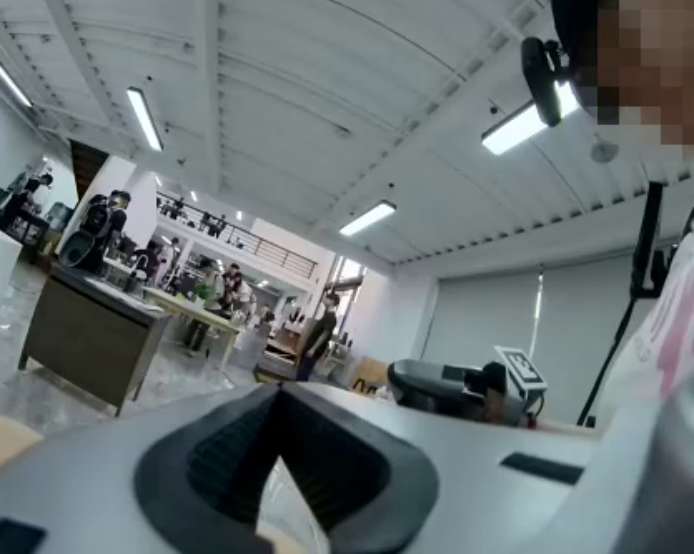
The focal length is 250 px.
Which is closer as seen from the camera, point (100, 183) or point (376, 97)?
point (376, 97)

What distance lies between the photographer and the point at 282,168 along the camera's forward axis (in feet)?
8.275

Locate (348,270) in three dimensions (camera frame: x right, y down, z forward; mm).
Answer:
(30, -100, 3827)

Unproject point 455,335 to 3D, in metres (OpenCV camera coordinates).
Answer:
(1.239, 0.656, 2.855)

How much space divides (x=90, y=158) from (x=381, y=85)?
14.631 feet

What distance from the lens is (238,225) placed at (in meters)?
3.278

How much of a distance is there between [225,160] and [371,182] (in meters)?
1.765

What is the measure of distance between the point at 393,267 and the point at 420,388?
12.530 ft

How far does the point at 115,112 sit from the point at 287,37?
256.0 centimetres

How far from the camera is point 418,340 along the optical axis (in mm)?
3092

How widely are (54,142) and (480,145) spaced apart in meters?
5.581

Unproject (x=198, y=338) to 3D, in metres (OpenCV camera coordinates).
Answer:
(-1.857, 0.843, 2.775)

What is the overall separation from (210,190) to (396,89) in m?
2.737

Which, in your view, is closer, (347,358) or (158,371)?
(158,371)

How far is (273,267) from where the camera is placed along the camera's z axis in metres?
3.403

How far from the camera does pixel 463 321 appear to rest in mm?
2825

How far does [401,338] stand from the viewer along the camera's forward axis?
10.737 feet

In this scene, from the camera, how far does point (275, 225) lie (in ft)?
10.878

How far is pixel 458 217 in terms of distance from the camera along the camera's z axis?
247.2 cm

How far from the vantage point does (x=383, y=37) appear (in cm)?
109.6

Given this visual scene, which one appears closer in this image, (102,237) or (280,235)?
(102,237)
